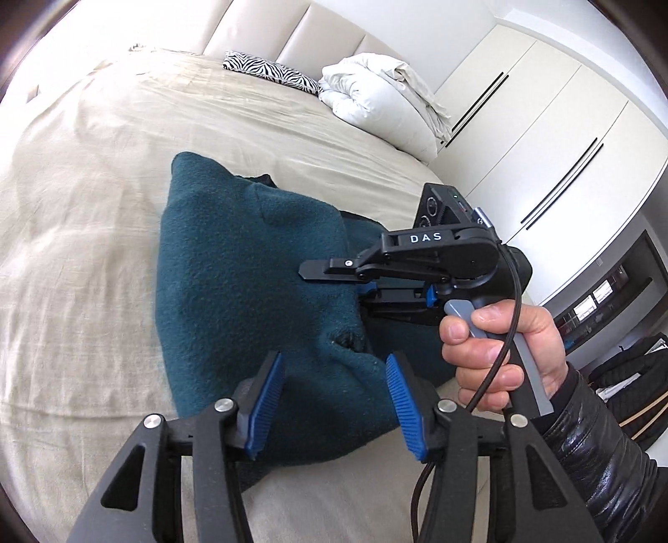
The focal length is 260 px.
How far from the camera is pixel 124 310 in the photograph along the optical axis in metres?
0.126

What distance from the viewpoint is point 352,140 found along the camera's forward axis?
28.18 inches

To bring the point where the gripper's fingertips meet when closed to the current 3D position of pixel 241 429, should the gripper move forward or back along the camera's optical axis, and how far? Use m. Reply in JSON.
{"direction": "back", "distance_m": 0.064}

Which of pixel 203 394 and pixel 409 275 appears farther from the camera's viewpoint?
pixel 409 275

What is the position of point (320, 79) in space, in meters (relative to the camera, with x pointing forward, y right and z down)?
(1.104, -0.084, -1.194)

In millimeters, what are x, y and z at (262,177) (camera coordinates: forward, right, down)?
(290, -90, -139)

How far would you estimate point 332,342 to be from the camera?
0.554ft

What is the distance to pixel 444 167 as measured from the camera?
1.710 m

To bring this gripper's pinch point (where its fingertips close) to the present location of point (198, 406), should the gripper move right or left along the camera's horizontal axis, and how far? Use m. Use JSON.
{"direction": "left", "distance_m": 0.069}

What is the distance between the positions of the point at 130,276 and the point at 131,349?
0.189 ft

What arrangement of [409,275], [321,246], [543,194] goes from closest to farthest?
[409,275]
[321,246]
[543,194]

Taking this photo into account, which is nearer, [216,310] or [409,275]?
[216,310]

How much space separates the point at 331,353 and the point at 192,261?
10.6cm

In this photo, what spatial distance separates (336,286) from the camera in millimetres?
188

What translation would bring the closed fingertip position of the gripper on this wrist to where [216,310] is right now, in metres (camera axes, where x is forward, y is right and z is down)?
(0.003, -0.067, -0.022)

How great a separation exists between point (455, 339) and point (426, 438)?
9.7 centimetres

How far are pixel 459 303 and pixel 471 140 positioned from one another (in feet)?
6.502

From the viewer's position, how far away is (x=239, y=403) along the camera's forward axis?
0.251 ft

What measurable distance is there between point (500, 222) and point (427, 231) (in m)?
1.715

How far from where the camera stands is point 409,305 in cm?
20.8

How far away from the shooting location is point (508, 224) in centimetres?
138.0

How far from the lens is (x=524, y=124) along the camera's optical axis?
112.8 centimetres

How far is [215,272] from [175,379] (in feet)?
0.222

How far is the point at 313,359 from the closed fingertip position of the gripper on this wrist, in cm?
3.2

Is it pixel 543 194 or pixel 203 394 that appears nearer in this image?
pixel 203 394

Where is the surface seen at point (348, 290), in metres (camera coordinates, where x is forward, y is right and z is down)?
(0.189, 0.010, 0.002)

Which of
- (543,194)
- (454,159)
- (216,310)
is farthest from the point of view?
(454,159)
